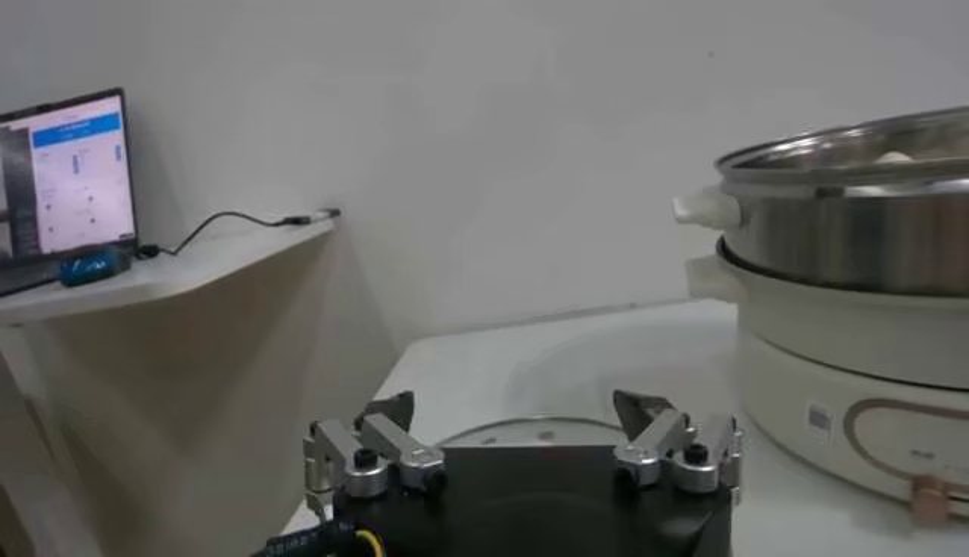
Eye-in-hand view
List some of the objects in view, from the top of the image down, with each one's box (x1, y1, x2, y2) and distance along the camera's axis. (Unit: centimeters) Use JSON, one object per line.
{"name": "laptop", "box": [0, 88, 138, 295], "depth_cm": 75.2}
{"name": "white electric steamer pot", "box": [674, 109, 969, 522], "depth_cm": 28.7}
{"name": "black cable", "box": [136, 209, 341, 259], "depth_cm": 67.1}

